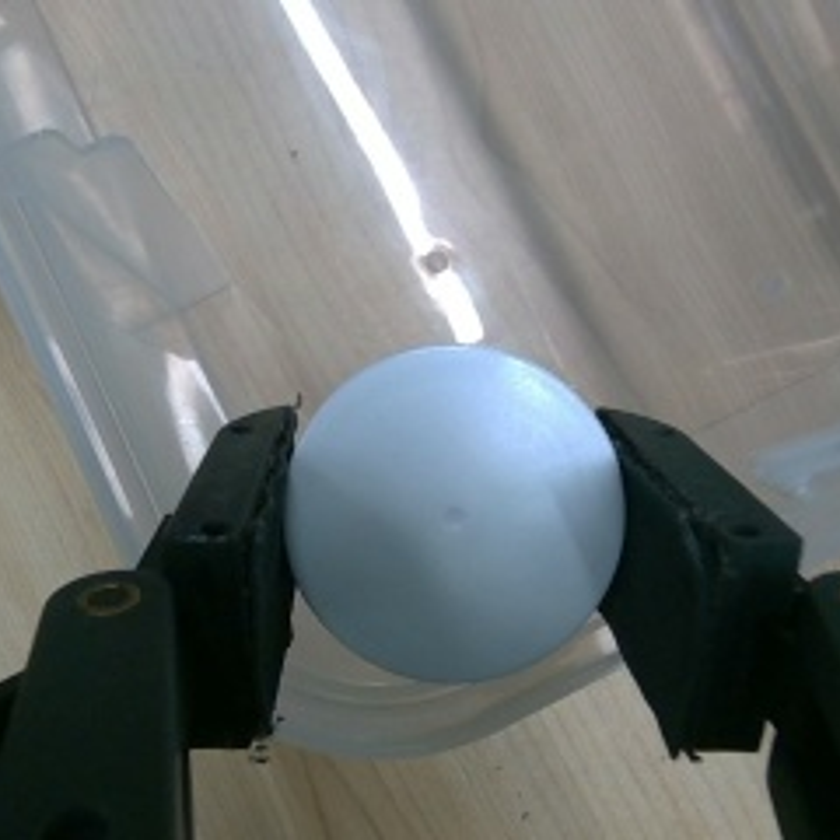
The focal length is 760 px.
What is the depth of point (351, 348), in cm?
20.7
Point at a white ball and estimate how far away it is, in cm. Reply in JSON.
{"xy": [453, 498], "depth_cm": 8.5}
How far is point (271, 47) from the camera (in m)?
0.212
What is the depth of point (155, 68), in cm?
21.1
